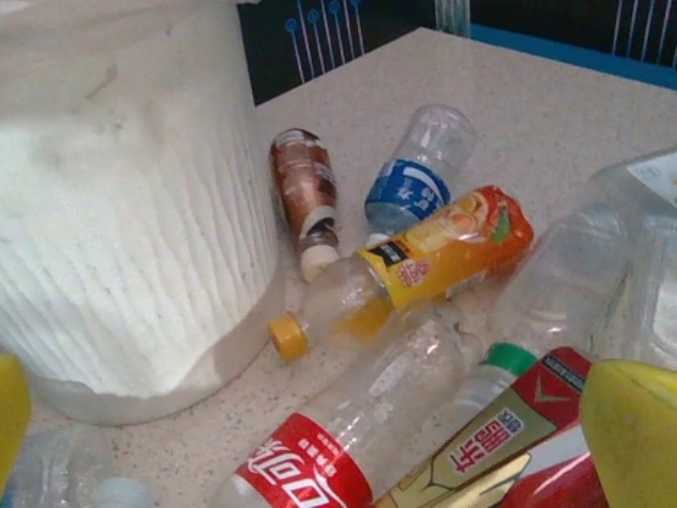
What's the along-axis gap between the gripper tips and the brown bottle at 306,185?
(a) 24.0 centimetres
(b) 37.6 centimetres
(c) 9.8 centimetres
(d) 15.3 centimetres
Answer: b
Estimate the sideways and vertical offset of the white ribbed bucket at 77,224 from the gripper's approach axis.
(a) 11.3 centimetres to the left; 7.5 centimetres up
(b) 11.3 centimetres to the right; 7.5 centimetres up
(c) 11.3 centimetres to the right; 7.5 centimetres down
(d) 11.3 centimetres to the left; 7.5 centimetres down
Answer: d
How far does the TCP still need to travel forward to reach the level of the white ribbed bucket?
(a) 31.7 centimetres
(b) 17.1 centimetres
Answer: b
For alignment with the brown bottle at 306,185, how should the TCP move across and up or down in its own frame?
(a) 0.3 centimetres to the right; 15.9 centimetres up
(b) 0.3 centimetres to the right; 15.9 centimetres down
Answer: b
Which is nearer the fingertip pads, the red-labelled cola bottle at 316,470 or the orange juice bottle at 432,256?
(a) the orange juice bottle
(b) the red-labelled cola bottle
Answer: b
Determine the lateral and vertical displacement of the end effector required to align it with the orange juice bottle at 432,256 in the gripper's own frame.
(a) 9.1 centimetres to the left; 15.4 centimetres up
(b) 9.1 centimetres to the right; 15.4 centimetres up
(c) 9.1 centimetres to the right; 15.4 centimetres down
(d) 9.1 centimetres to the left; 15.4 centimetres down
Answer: c
